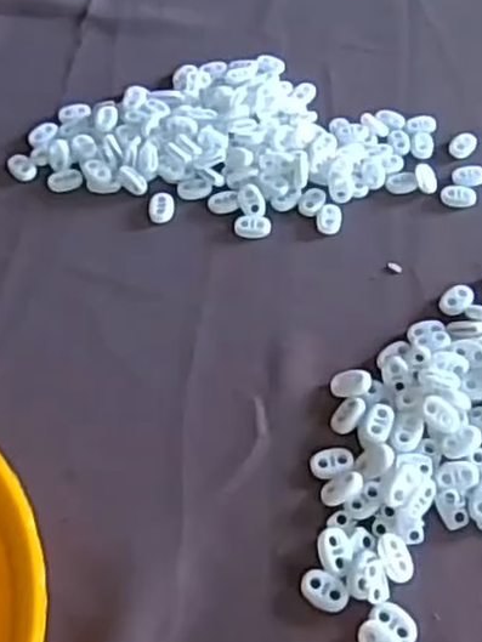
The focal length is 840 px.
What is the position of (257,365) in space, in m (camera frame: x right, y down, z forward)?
(0.010, 0.025, 0.481)

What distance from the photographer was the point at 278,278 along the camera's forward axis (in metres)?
0.51

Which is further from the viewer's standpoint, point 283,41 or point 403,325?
point 283,41

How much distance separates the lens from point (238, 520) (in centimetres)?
42.8

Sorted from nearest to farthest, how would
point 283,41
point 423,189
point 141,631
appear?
1. point 141,631
2. point 423,189
3. point 283,41

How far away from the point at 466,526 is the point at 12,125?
1.319 feet

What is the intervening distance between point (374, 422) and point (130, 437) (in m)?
0.13

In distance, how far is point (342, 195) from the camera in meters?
0.55

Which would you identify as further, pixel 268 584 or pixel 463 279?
pixel 463 279

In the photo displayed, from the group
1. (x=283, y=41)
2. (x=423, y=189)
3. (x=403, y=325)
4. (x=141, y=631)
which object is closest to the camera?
(x=141, y=631)

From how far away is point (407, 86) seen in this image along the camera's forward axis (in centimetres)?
61.4

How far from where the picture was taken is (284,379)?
1.555ft

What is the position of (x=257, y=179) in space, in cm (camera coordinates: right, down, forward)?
(1.1, -9.4, 54.7)

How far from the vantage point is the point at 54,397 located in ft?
1.55

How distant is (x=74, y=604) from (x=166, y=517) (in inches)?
2.21

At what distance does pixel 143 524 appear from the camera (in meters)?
0.43

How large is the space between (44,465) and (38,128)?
0.26 meters

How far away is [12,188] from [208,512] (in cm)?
26.1

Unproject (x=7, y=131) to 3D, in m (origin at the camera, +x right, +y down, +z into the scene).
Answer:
(-0.163, -0.133, 0.590)

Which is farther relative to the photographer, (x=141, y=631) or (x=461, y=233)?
(x=461, y=233)

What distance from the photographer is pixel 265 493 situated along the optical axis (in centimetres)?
43.6

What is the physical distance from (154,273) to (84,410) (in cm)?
9.8

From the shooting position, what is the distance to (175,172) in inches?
21.91
